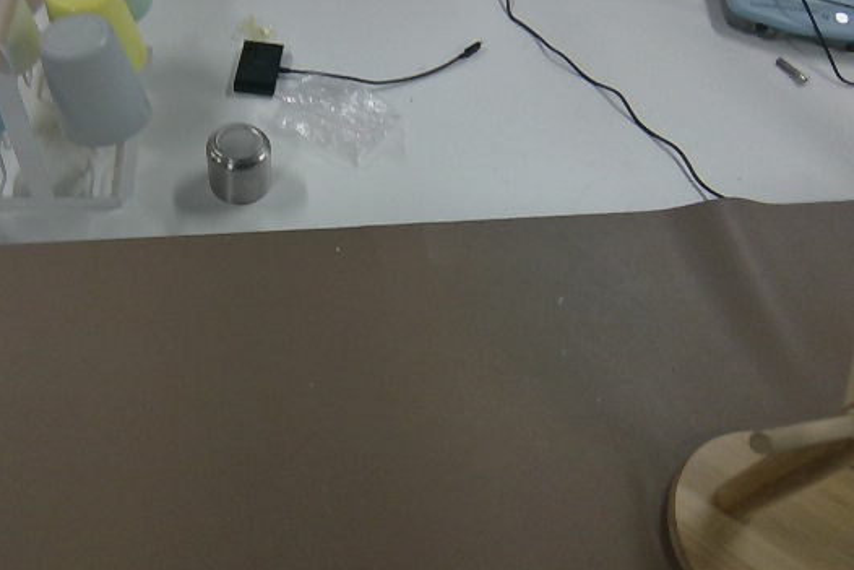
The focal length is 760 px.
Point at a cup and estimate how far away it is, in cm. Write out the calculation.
Location: (98, 91)
Endpoints: (72, 16), (115, 144)
Size in pixels = sqrt((115 - 72)^2 + (144 - 16)^2) = 135 px
Real size: about 9.9 cm
Distance from the camera = focal length * real size / size in pixels = 760 * 9.9 / 135 = 55.7 cm
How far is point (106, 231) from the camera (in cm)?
63.6
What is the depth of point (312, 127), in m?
0.72
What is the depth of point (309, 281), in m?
0.53
